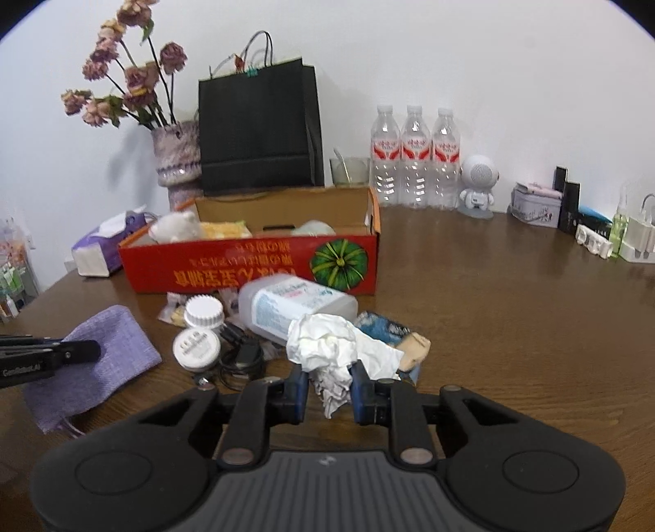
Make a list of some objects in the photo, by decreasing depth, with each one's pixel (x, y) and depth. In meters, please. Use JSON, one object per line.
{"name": "flower vase", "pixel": [177, 151], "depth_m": 0.570}
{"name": "clear plastic bottle", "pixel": [385, 145], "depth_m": 0.552}
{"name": "clear plastic bottle", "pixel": [416, 141], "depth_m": 0.537}
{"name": "black paper bag", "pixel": [262, 130], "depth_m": 0.531}
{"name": "white robot figurine", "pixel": [479, 174], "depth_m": 0.526}
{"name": "clear plastic bottle", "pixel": [446, 137], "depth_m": 0.524}
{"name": "purple tissue box", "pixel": [96, 254], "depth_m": 0.397}
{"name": "red cardboard box", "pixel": [346, 261], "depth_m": 0.305}
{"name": "white round container", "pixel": [205, 311], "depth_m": 0.279}
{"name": "blue snack packet", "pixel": [376, 326], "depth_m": 0.234}
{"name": "clear plastic bottle", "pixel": [268, 305], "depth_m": 0.234}
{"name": "white round container", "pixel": [196, 349], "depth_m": 0.231}

